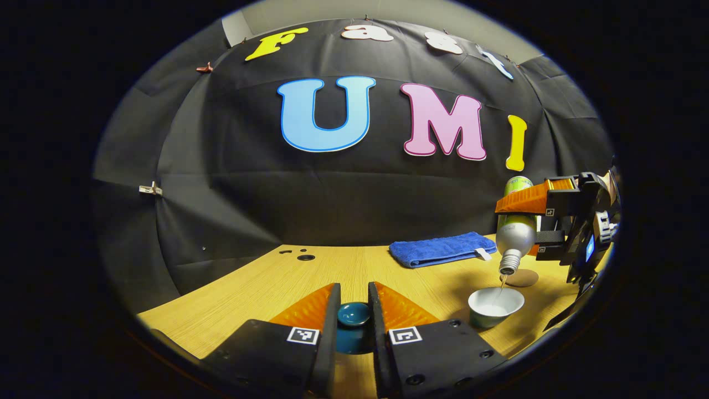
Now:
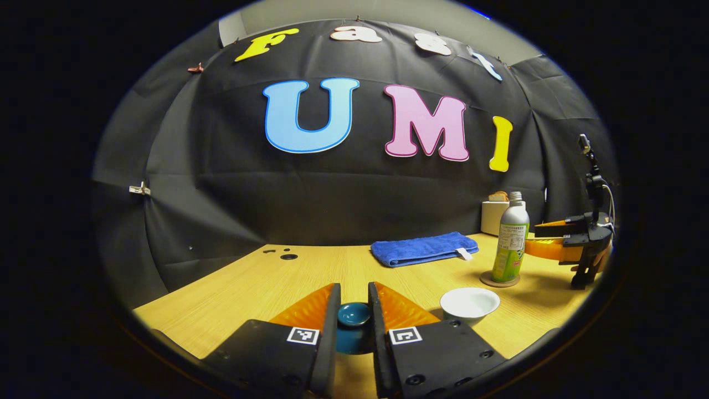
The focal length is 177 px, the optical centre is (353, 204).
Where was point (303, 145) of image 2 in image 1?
[321, 144]
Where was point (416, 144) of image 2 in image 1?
[434, 143]
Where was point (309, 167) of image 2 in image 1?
[327, 166]
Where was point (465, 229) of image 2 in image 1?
[482, 229]
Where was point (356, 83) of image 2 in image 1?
[373, 81]
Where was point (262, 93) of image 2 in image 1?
[276, 91]
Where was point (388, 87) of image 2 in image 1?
[404, 86]
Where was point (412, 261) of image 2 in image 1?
[433, 261]
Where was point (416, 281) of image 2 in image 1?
[437, 281]
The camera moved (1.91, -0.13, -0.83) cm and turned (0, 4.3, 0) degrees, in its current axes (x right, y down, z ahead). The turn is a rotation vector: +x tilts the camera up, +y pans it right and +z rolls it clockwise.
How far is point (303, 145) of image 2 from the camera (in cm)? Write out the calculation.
Same point in image 1: (321, 144)
Lens distortion: too large to triangulate
Depth ≈ 50.9 cm
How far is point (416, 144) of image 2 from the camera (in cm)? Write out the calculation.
Same point in image 1: (434, 143)
Lens distortion: too large to triangulate
Depth ≈ 55.1 cm
